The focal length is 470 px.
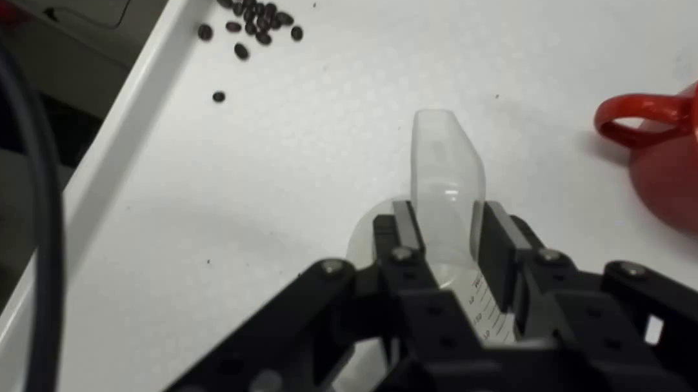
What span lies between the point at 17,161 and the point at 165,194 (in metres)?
1.191

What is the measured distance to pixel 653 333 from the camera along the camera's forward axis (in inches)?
9.93

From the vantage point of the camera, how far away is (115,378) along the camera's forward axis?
313mm

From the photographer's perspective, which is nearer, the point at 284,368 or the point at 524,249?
the point at 284,368

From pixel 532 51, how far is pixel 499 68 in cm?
2.2

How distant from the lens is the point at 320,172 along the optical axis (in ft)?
1.005

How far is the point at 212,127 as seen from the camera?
1.066 feet

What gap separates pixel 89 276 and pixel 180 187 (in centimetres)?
8.5

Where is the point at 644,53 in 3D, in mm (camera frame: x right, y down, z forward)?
(178, -86, 280)

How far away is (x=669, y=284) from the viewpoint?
0.378ft

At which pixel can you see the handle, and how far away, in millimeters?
(437,156), 185 millimeters

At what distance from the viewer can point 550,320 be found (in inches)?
3.97

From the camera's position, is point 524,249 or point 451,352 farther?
point 524,249

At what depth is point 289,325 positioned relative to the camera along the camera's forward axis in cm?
10.1

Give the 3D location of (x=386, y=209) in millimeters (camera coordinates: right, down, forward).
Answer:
(23, 8, 286)

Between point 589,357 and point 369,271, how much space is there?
0.060m

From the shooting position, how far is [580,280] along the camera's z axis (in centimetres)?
12.1

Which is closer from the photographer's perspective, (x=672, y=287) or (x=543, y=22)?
(x=672, y=287)
